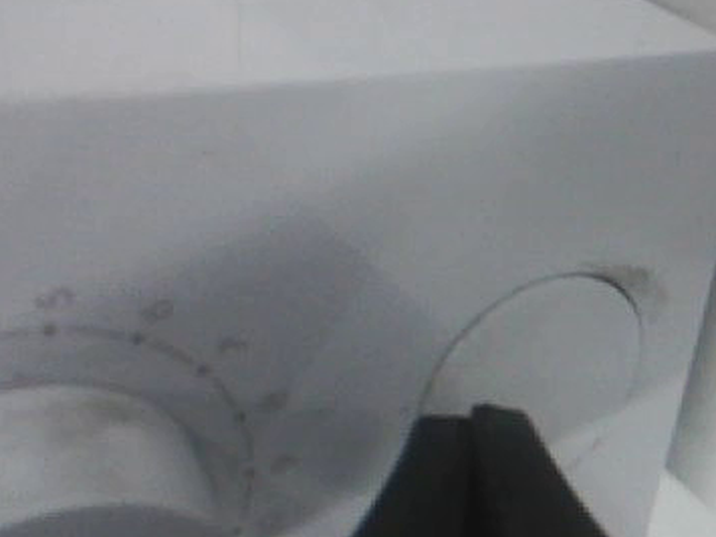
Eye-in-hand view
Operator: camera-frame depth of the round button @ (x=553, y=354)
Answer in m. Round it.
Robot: Somewhere near 0.13 m.
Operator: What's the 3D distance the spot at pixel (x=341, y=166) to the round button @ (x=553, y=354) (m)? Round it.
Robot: 0.04 m
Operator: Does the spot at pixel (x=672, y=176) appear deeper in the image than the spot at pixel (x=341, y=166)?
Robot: Yes.
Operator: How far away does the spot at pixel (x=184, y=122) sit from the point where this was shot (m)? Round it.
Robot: Looks like 0.10 m.
